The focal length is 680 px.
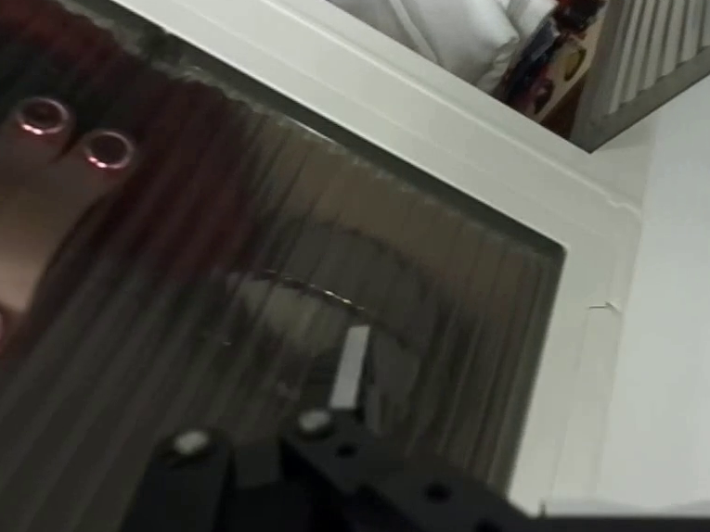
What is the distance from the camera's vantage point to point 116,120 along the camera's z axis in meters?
0.273

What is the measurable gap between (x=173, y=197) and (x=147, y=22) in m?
0.080

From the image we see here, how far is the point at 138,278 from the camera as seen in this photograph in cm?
25.0

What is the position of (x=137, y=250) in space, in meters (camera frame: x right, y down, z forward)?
(-0.077, -0.005, 0.254)

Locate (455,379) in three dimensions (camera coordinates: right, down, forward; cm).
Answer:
(4.0, 4.5, 26.7)

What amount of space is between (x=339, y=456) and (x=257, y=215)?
17.7cm

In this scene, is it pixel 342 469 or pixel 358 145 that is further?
pixel 358 145

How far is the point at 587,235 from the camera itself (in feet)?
1.016

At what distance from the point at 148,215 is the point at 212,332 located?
5.0cm

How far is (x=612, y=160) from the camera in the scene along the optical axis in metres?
0.334

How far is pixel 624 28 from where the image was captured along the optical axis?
36.9 centimetres

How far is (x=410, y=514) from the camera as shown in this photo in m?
0.086

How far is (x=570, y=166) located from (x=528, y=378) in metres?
0.113

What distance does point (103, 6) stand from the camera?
0.955 ft

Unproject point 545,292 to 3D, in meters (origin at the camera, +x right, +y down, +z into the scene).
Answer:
(0.084, 0.012, 0.293)

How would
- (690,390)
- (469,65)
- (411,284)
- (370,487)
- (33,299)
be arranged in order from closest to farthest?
(370,487) → (33,299) → (411,284) → (469,65) → (690,390)

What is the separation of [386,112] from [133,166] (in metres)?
0.109

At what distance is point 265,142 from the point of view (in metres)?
0.288

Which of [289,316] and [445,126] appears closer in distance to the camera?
[289,316]

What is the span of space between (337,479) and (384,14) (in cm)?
44.2

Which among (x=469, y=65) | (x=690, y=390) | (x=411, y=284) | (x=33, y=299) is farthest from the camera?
(x=690, y=390)

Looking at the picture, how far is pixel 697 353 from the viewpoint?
2.244 ft

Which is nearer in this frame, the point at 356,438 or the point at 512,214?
the point at 356,438
